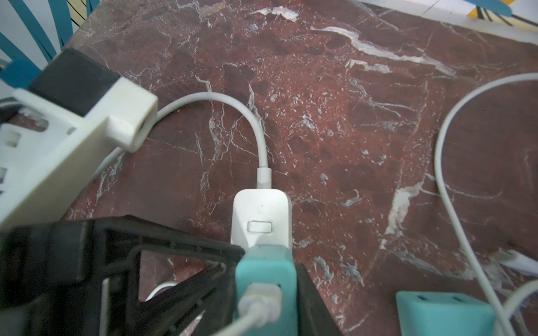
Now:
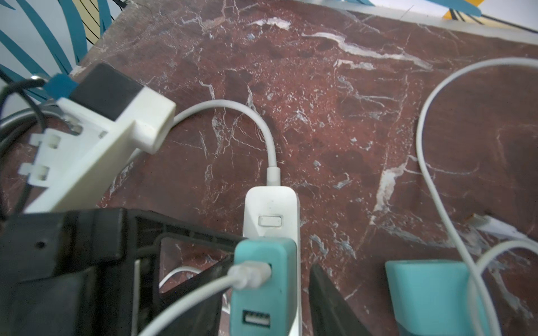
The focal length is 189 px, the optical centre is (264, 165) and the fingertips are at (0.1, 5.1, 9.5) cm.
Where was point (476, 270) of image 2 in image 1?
[504, 315]
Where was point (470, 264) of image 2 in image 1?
[497, 307]
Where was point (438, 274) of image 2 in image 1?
[459, 316]
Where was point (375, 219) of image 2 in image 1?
[385, 244]
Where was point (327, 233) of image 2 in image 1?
[333, 256]
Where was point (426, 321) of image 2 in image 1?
out of view
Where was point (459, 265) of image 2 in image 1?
[485, 307]
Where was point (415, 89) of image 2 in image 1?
[435, 98]
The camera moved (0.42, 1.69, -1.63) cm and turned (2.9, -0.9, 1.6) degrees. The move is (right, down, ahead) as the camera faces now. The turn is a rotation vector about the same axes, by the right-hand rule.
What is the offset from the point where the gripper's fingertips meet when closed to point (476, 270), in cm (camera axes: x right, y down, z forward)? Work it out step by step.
Same point in image 1: (504, 315)
Lens distortion: small
With the camera's turn undone = (504, 315) rotated by (-2.9, 0.9, -1.6) degrees = (527, 327)
Disparity in y = 327 - 270 = 57 px
Pixels from centre = 327 - 165 = 162 px
Depth = (focal length * move down - pixels from centre * move ahead) / disparity = (189 * 1.69 - 162 * (-1.63)) / 57 = (319.41 - (-264.06)) / 57 = 583.47 / 57 = 10.2 cm
Right of the camera ~ 11.5 cm
Down from the camera ~ 5.3 cm
From the fingertips = (right, down, depth) - fingertips = (11.5, 5.3, 10.2) - (0.1, 5.1, 9.5) = (11.4, 0.2, 0.7) cm
Between the fingers? no
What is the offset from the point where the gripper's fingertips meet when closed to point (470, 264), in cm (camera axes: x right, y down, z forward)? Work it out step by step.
Same point in image 1: (497, 307)
Lens distortion: small
With the camera's turn undone = (497, 307) rotated by (-2.9, 0.9, -1.6) degrees = (519, 319)
Disparity in y = 319 - 264 = 55 px
Pixels from centre = 319 - 165 = 154 px
Depth = (focal length * move down - pixels from centre * move ahead) / disparity = (189 * 1.69 - 154 * (-1.63)) / 55 = (319.41 - (-251.02)) / 55 = 570.43 / 55 = 10.4 cm
Right of the camera ~ 11.4 cm
Down from the camera ~ 5.1 cm
From the fingertips = (right, down, depth) - fingertips = (11.4, 5.1, 10.4) - (0.1, 5.1, 9.5) = (11.3, 0.0, 0.9) cm
Between the fingers? no
